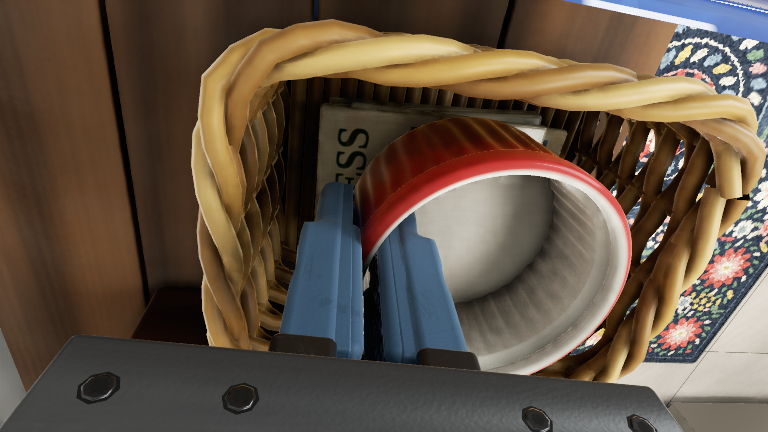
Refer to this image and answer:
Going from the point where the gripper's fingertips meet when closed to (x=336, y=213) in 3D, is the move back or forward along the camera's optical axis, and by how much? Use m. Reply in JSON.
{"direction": "back", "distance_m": 0.028}

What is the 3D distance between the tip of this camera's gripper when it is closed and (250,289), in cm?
4.9

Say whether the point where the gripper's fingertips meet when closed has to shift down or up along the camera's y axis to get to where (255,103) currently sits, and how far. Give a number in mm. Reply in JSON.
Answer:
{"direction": "up", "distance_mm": 32}

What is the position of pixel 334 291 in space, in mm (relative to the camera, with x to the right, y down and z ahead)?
(-11, 17, 94)

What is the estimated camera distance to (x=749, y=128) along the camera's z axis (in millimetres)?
123

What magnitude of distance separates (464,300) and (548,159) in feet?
0.291

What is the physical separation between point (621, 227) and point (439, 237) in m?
0.063

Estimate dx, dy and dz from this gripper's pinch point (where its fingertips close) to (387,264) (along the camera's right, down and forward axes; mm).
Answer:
(9, 11, -44)

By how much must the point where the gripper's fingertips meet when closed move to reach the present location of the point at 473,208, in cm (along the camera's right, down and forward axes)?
(4.2, -0.4, 0.5)

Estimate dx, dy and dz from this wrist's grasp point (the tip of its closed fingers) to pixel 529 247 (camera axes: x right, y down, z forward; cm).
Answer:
(6.8, 1.1, 1.8)

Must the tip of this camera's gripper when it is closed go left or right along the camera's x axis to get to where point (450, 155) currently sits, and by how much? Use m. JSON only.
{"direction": "right", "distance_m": 0.027}

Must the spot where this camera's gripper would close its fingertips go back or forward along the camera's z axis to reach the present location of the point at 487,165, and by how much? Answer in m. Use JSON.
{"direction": "back", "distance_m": 0.046}

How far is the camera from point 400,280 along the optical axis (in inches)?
4.07

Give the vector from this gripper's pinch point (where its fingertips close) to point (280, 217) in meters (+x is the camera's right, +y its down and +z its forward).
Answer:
(-0.043, -0.001, 0.054)

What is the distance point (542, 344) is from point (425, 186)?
8.5 cm

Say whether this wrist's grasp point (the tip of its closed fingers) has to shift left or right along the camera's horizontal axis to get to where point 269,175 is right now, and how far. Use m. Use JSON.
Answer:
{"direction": "left", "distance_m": 0.039}

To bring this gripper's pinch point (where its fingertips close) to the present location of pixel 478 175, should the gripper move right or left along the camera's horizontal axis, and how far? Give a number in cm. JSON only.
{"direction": "right", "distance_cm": 3.2}

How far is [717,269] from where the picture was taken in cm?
140.0

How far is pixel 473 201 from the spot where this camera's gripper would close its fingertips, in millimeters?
42

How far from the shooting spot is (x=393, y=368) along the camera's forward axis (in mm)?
66
